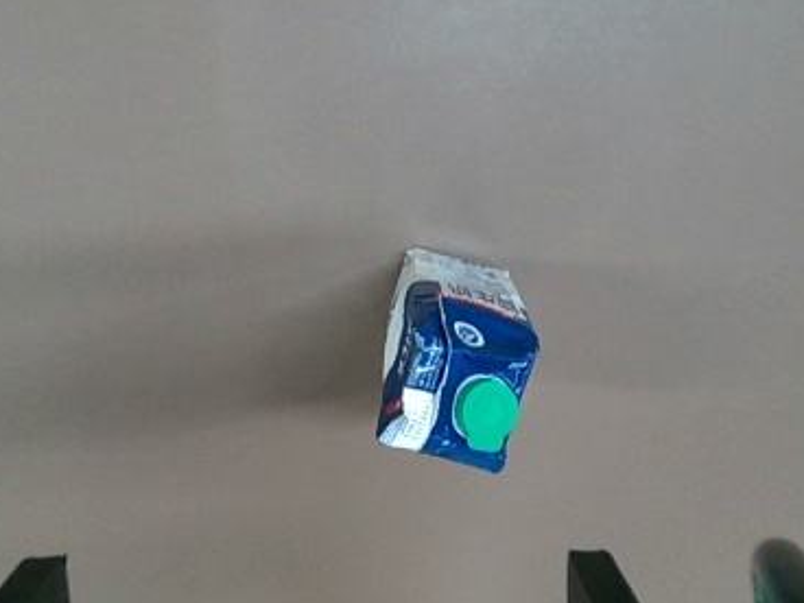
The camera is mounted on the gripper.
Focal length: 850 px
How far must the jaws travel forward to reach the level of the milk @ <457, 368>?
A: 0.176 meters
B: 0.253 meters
B: 0.253 meters

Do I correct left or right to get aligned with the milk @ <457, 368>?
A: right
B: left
A: right

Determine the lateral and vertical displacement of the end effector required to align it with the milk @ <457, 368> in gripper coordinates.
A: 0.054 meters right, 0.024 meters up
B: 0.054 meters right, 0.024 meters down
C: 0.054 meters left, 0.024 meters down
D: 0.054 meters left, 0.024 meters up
B: 0.054 meters right, 0.024 meters down

